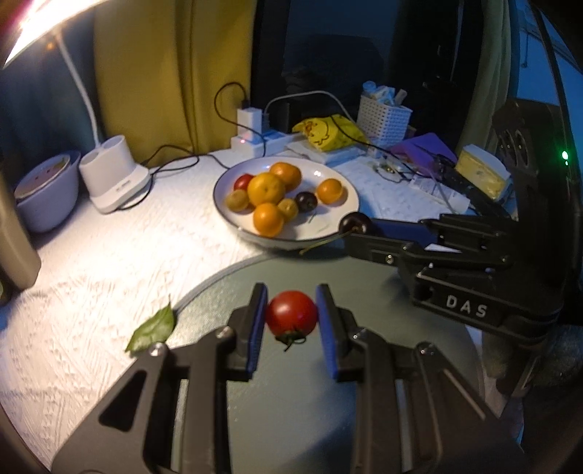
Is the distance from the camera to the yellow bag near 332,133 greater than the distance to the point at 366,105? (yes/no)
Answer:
no
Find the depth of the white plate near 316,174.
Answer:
About 0.319 m.
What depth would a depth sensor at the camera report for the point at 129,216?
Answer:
Maybe 0.243 m.
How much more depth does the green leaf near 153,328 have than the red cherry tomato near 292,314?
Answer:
Roughly 0.047 m farther from the camera.
